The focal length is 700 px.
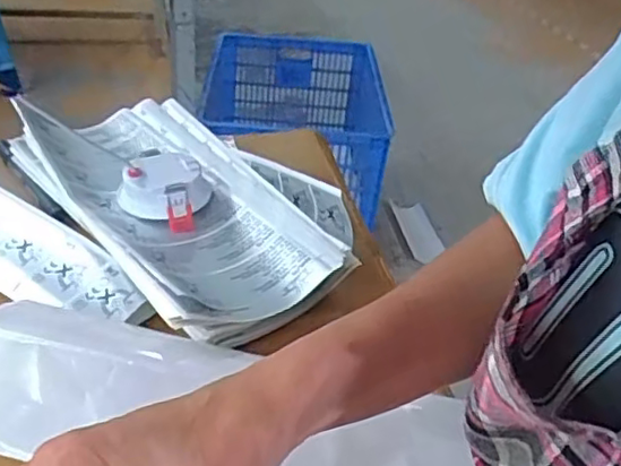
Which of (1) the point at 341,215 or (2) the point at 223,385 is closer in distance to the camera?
(2) the point at 223,385

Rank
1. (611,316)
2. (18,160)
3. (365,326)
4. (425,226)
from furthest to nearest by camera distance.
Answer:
(425,226) → (18,160) → (365,326) → (611,316)

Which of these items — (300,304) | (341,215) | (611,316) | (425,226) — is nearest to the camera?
(611,316)

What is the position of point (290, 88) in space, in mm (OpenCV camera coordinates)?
(-70, -493, 2383)

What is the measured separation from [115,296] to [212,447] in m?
0.255

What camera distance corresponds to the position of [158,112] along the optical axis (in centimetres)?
66.4

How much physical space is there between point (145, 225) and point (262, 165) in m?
0.128

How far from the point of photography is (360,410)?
12.02 inches

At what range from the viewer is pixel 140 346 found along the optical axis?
16.40 inches

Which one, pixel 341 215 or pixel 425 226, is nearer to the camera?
pixel 341 215

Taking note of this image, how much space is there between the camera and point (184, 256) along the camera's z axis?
493mm

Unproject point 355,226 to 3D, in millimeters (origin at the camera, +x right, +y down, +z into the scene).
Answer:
(35, -5, 545)

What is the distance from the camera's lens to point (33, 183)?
0.583 meters

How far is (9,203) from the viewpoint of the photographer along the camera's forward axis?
519mm

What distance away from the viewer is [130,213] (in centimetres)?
52.7

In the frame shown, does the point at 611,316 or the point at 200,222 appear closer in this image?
the point at 611,316

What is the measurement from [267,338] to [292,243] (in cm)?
7.2

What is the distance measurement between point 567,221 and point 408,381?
10.8 centimetres

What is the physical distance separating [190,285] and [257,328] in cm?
5.3

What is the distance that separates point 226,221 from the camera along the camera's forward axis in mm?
533

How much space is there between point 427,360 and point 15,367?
0.742 ft

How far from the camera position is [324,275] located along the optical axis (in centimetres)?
47.2

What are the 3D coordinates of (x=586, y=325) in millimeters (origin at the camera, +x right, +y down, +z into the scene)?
(88, 29, 228)
